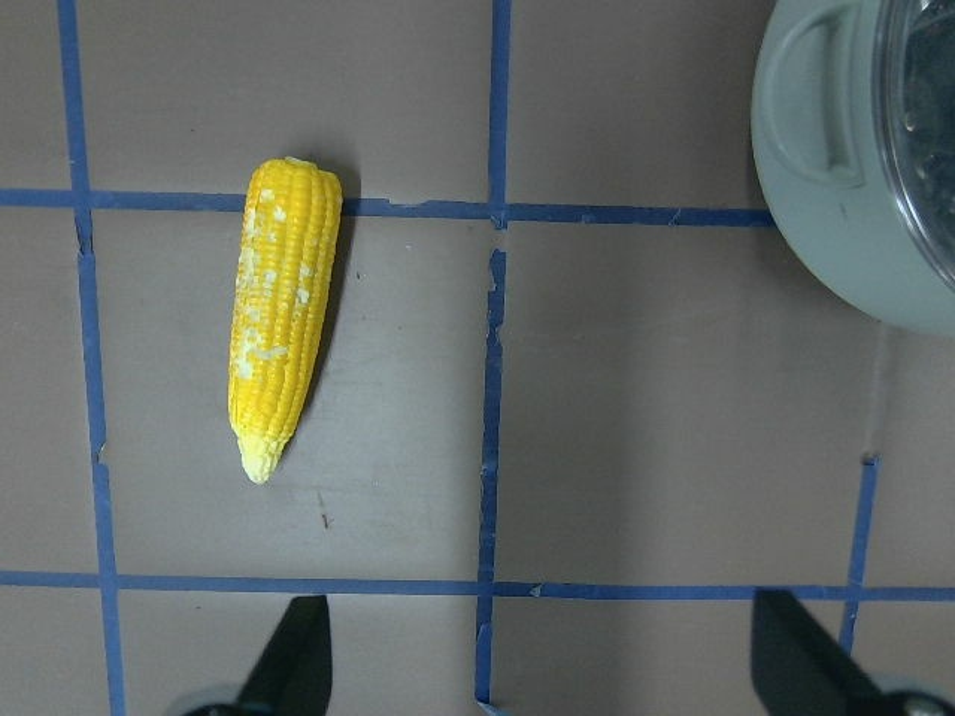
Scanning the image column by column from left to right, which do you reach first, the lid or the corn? the corn
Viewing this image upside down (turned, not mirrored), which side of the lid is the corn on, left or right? right
